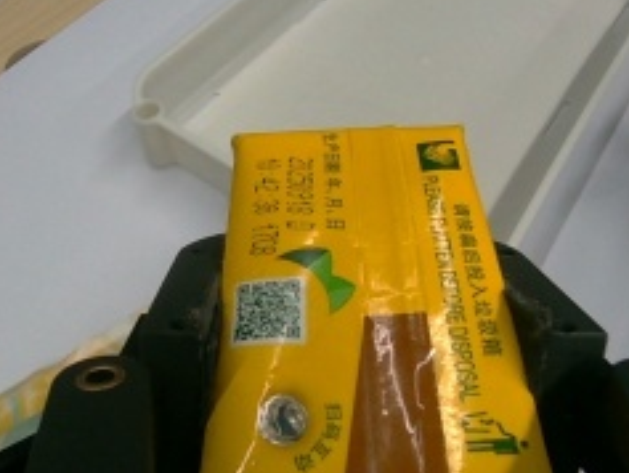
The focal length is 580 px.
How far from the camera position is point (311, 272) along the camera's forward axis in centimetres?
8.5

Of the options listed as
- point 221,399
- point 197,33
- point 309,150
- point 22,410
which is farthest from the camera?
point 197,33

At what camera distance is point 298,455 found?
7.0 cm

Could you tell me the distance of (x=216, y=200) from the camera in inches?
11.90

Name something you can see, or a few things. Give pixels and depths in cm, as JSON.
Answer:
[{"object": "yellow drink carton", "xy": [370, 352], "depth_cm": 7.8}, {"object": "white tray", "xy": [423, 46], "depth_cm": 37.5}]

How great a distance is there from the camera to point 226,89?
0.352 metres

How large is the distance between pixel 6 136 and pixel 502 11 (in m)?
0.327

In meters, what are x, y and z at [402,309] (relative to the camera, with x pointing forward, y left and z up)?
(0.083, -0.012, -0.010)

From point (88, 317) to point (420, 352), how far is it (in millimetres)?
222

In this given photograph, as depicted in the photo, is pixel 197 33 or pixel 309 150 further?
pixel 197 33

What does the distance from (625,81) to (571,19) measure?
2.40 inches

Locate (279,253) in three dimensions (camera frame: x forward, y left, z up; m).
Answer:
(0.087, 0.005, -0.003)

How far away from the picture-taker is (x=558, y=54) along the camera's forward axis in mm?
372

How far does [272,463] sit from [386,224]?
0.040m

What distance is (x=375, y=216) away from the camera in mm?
92

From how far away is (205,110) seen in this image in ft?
1.118

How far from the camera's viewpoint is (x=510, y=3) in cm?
40.0

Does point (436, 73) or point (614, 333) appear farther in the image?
point (436, 73)
